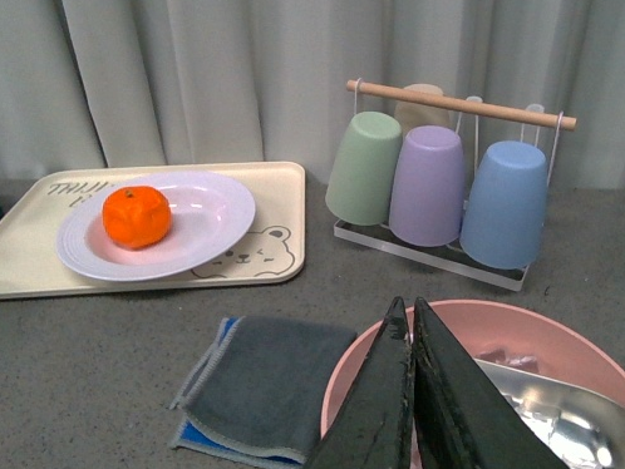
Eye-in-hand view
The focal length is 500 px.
[request] Determine whether the orange is narrower than 0.2 metres.
A. Yes
B. No
[reply] A
[request] What's the distance to the orange from the camera position?
A. 0.826 metres
B. 0.565 metres
[reply] B
[request] How far into the scene is the plate, counting from the camera?
A. 1.243 metres
B. 0.646 metres
[reply] B
[request] dist the orange located at x=136, y=215 to the plate located at x=210, y=220?
A. 0.102 metres
B. 0.055 metres
[reply] A
